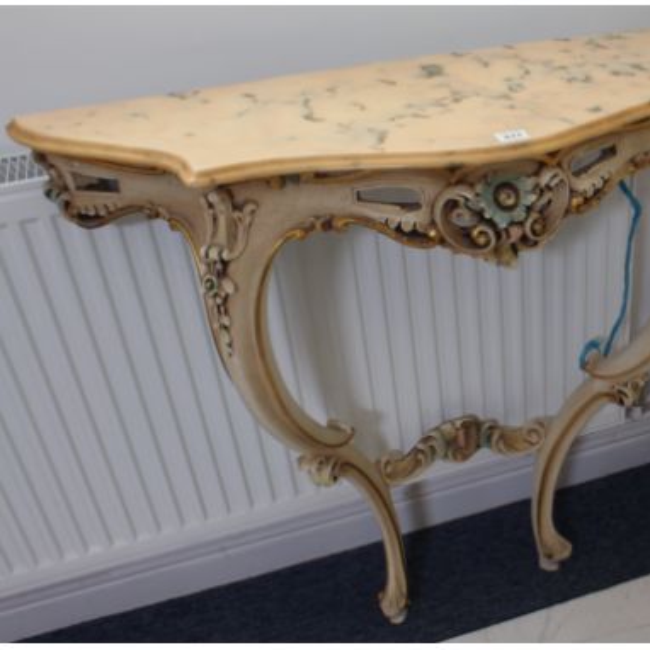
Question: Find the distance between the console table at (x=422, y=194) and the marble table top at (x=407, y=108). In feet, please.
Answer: around 0.5 feet

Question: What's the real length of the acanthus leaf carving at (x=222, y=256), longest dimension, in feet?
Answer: around 0.8 feet

